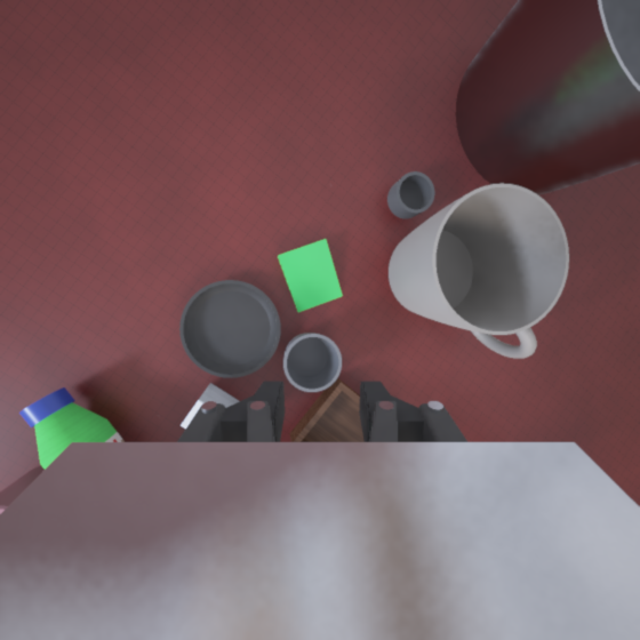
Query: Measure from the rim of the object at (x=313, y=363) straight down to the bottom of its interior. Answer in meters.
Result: approximately 0.034 m
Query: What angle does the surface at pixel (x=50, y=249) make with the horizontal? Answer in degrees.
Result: approximately 0°
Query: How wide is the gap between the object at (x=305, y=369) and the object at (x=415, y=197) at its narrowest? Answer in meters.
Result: approximately 0.127 m
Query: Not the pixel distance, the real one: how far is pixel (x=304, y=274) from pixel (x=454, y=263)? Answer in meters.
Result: approximately 0.138 m
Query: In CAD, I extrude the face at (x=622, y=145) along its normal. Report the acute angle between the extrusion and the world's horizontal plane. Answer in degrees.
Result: approximately 1°
